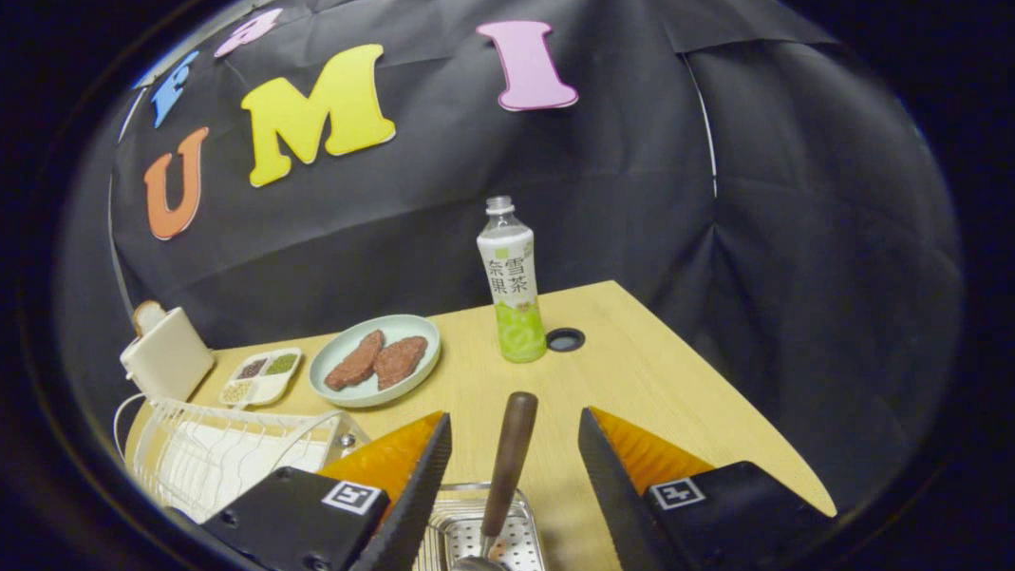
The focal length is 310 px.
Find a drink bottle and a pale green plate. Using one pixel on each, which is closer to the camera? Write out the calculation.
Drink bottle: pixel (514, 278), depth ≈ 31.5 cm
Pale green plate: pixel (416, 331), depth ≈ 47.0 cm
Depths: 31.5 < 47.0
Closer: drink bottle
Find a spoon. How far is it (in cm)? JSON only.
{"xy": [501, 487], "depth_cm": 10.8}
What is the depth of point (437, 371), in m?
0.373
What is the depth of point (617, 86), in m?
0.493
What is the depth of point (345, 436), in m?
0.195
